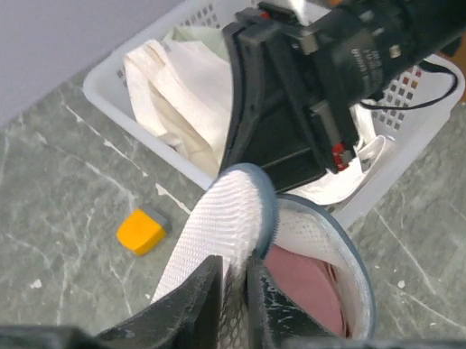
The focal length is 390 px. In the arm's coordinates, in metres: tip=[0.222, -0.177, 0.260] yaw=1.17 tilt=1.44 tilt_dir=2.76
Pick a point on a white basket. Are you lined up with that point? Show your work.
White basket: at (431, 83)
Spot straight below the gripper: (234, 264)
Error right in the image ~ 0.172 m
Error up in the image ~ 0.271 m
Image right, in the arm's axes = (cos(yaw), sin(yaw)) = (cos(1.17), sin(1.17)) = (0.390, 0.921)
Image up, in the arm's axes = (-sin(yaw), cos(yaw)) = (-0.921, 0.390)
Move = error right * image right + error up * image up = 0.172 * (0.390, 0.921) + 0.271 * (-0.921, 0.390) = (-0.183, 0.264) m
New position = tip + move = (0.222, -0.177) + (-0.183, 0.264) = (0.039, 0.087) m
Length of the move = sqrt((-0.183)**2 + 0.264**2) = 0.321 m
Lined up (within 0.02 m)? 0.321 >= 0.02, so no
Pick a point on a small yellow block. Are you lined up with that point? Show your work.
Small yellow block: at (141, 232)
Spot straight below the gripper: (234, 264)
Error right in the image ~ -0.148 m
Error up in the image ~ 0.151 m
Image right, in the arm's axes = (cos(yaw), sin(yaw)) = (cos(1.17), sin(1.17)) = (0.390, 0.921)
Image up, in the arm's axes = (-sin(yaw), cos(yaw)) = (-0.921, 0.390)
Move = error right * image right + error up * image up = -0.148 * (0.390, 0.921) + 0.151 * (-0.921, 0.390) = (-0.197, -0.077) m
New position = tip + move = (0.222, -0.177) + (-0.197, -0.077) = (0.025, -0.254) m
Length of the move = sqrt((-0.197)**2 + (-0.077)**2) = 0.212 m
Lined up (within 0.02 m)? 0.212 >= 0.02, so no
